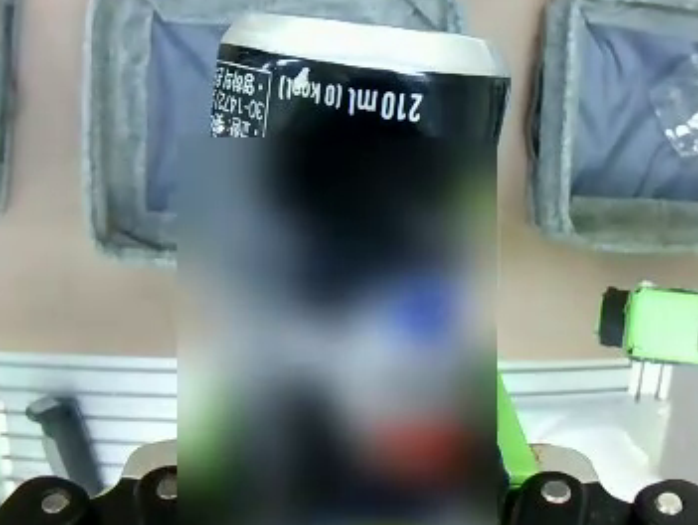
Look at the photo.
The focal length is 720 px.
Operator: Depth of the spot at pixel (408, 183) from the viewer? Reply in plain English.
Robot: The spot at pixel (408, 183) lies at roughly 10.6 cm from the camera.
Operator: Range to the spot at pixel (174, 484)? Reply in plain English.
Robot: Measured from the camera, the spot at pixel (174, 484) is 10.3 cm away.
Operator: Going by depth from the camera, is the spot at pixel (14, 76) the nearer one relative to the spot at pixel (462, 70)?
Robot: no
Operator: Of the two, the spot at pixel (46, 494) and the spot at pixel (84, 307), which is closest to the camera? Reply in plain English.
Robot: Checking the spot at pixel (46, 494) against the spot at pixel (84, 307), the one with less depth is the spot at pixel (46, 494).
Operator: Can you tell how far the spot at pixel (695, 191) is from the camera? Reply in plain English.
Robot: Along the camera's viewing axis, the spot at pixel (695, 191) is 65.0 cm out.
